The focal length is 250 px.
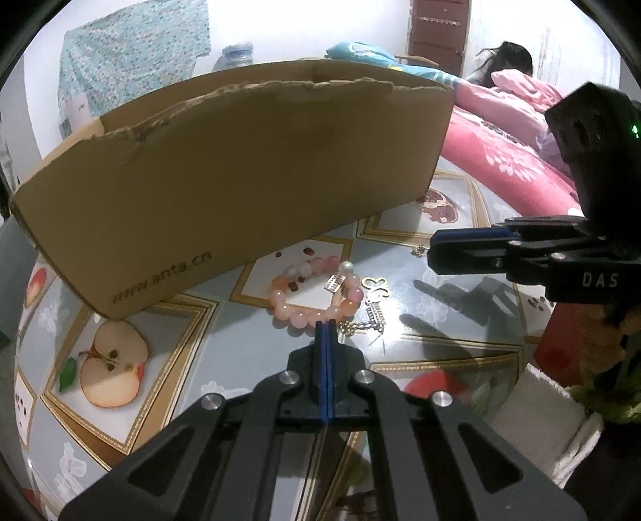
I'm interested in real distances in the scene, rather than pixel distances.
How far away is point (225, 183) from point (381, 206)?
0.428ft

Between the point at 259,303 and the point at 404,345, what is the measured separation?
0.088m

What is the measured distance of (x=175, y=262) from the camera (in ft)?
0.412

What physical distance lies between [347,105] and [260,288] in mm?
119

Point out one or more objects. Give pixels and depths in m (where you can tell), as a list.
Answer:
- open cardboard box [240,176]: 0.112 m
- pink quilt [505,168]: 0.245 m
- table [200,381]: 0.109 m
- pink bead bracelet [317,289]

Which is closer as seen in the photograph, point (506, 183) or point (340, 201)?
point (340, 201)

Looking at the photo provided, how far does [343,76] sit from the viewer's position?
8.96 inches

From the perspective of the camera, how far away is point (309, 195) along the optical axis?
147 millimetres

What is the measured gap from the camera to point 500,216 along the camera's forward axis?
7.98 inches

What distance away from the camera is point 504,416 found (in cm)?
9.7

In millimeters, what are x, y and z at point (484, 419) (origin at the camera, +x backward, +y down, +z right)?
(-97, 85, 93)

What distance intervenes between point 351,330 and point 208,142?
11.9 cm

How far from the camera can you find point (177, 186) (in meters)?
0.096

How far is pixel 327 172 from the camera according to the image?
14.0 centimetres

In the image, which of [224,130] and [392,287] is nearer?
[224,130]

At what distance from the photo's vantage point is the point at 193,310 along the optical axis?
0.447 ft

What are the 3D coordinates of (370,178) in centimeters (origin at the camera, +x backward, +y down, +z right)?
(-16.4, -6.5, 3.6)

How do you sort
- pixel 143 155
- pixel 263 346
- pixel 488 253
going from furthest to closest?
pixel 263 346, pixel 488 253, pixel 143 155
